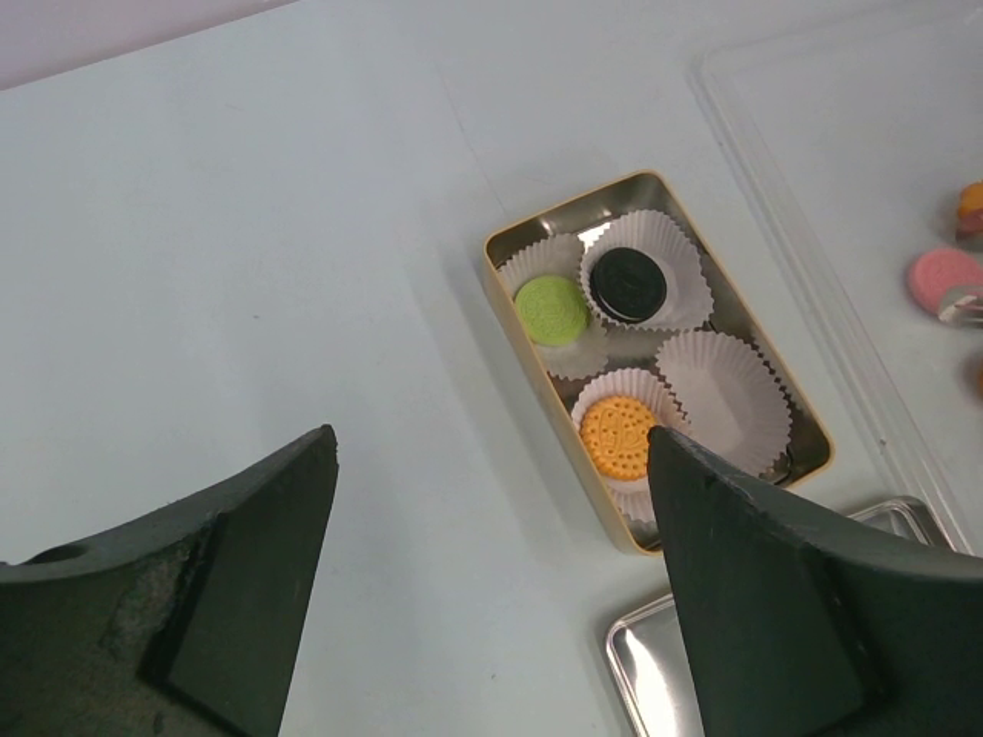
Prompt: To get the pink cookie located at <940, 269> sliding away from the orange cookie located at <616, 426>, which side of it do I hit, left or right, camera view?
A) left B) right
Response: A

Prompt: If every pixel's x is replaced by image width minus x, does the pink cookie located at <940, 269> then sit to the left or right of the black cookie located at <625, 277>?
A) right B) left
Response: B

